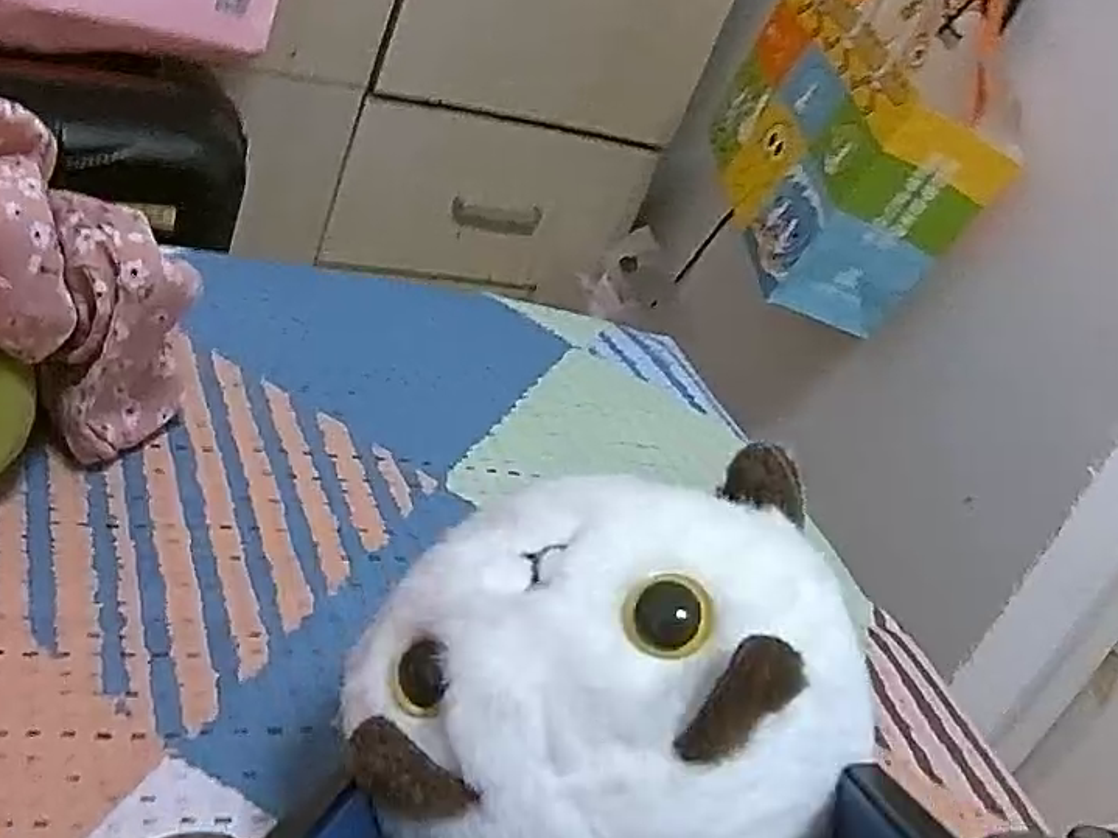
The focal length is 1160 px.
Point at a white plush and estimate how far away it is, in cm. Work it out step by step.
Position in the image: (590, 831)
Endpoints: (343, 699), (837, 779)
Size in pixels = sqrt((837 - 343)^2 + (779 - 699)^2) = 500 px
Physical size ≈ 6.2 cm
Distance from the camera = focal length * physical size / size in pixels = 1160 * 6.2 / 500 = 14.4 cm
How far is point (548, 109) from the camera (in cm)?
111.5
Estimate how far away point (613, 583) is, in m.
0.136
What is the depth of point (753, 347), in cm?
107.9
